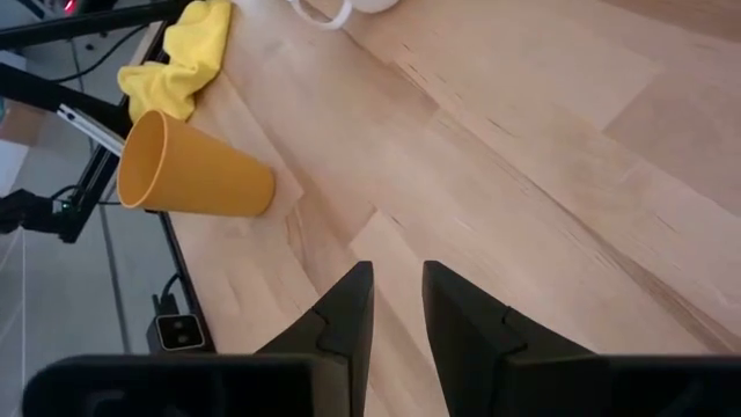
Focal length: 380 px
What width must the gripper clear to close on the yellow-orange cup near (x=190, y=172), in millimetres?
70 mm
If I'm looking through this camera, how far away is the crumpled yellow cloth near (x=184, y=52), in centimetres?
53 cm
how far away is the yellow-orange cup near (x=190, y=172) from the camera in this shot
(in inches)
12 in
